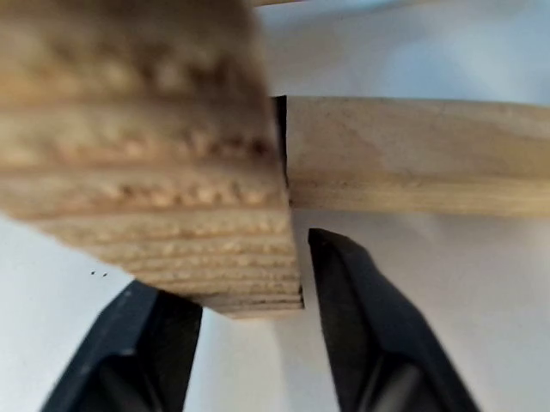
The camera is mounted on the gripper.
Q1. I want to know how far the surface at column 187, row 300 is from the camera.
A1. around 72 millimeters

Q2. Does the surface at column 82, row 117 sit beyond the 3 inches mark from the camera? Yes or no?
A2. no

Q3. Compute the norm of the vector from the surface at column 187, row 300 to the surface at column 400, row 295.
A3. around 55 millimeters

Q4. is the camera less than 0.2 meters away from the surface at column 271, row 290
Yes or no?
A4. yes

